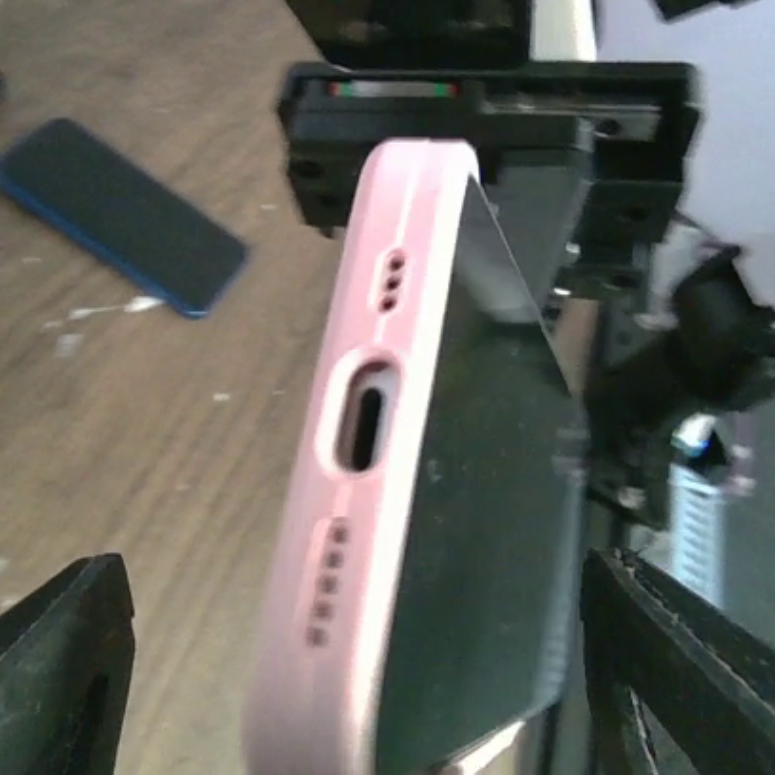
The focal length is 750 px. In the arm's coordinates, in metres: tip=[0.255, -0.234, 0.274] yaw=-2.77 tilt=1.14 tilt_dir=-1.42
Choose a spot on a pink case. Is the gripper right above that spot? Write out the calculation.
Pink case: pixel (329, 603)
Spot straight below the gripper: below the image
Error right in the image ≈ -0.016 m
Error up in the image ≈ -0.010 m (as if seen from straight overhead; perspective puts the point's pixel above the landing spot)
Image right, in the arm's axes = (cos(yaw), sin(yaw)) = (cos(-2.77), sin(-2.77)) = (-0.932, -0.363)
Image up, in the arm's axes = (-sin(yaw), cos(yaw)) = (0.363, -0.932)
Move = error right × image right + error up × image up = -0.016 × (-0.932, -0.363) + (-0.010) × (0.363, -0.932) = (0.011, 0.015) m
Target = tip + move = (0.255, -0.234) + (0.011, 0.015) = (0.266, -0.219) m
Distance to move = √(0.011² + 0.015²) = 0.019 m
Lined up (within 0.02 m)? 0.019 < 0.02, so yes
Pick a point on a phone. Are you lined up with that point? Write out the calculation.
Phone: pixel (59, 171)
Spot straight below the gripper: below the image
Error right in the image ≈ -0.073 m
Error up in the image ≈ 0.308 m
Image right, in the arm's axes = (cos(yaw), sin(yaw)) = (cos(-2.77), sin(-2.77)) = (-0.932, -0.363)
Image up, in the arm's axes = (-sin(yaw), cos(yaw)) = (0.363, -0.932)
Move = error right × image right + error up × image up = -0.073 × (-0.932, -0.363) + 0.308 × (0.363, -0.932) = (0.180, -0.261) m
Target = tip + move = (0.255, -0.234) + (0.180, -0.261) = (0.435, -0.495) m
Distance to move = √(0.180² + (-0.261)²) = 0.317 m
Lined up (within 0.02 m)? 0.317 ≥ 0.02, so no
